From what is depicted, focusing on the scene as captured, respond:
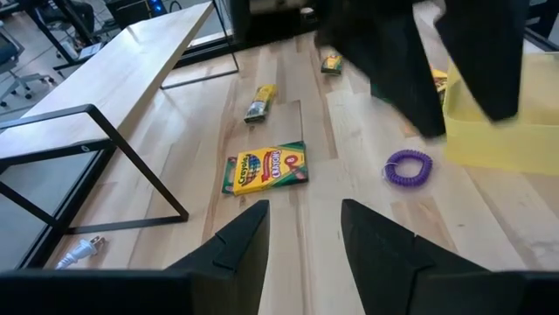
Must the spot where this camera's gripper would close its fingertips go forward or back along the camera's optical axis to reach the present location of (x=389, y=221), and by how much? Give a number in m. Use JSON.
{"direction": "back", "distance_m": 0.024}

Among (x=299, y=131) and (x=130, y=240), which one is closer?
(x=130, y=240)

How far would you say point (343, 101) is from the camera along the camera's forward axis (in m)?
0.454

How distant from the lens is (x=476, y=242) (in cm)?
25.2

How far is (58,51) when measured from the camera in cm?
356.6

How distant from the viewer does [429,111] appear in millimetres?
121

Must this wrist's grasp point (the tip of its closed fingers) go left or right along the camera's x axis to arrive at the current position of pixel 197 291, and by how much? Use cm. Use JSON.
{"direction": "left", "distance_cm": 2.1}

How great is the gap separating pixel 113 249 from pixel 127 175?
143 mm

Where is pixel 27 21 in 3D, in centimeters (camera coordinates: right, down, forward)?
(-317.8, -173.0, 350.6)

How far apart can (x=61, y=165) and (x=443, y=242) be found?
60.3 centimetres

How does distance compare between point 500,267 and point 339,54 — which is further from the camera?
point 500,267

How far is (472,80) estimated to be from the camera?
14.5cm

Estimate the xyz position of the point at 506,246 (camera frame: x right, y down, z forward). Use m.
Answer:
(0.196, 0.075, 0.244)

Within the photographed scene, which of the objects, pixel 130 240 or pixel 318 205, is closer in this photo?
pixel 318 205

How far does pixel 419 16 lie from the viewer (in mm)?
593

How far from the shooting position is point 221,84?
61.3cm

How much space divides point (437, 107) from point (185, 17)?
51.0 centimetres

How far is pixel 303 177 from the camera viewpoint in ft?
1.148

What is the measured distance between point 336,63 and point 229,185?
299 millimetres

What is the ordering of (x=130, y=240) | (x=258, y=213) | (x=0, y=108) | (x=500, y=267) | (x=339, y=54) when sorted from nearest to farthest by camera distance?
(x=258, y=213) → (x=339, y=54) → (x=500, y=267) → (x=130, y=240) → (x=0, y=108)

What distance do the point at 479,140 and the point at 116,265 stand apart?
429 mm

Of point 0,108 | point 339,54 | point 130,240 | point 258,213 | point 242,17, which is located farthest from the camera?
point 0,108

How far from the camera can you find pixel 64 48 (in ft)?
11.635

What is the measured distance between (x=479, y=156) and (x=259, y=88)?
1.172ft

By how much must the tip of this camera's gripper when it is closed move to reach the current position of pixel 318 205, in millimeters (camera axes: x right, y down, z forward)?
(32, 33, 217)

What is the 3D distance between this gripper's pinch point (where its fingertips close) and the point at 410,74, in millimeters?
72

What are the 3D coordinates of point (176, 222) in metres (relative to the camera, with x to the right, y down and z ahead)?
(-0.136, 0.081, 0.365)
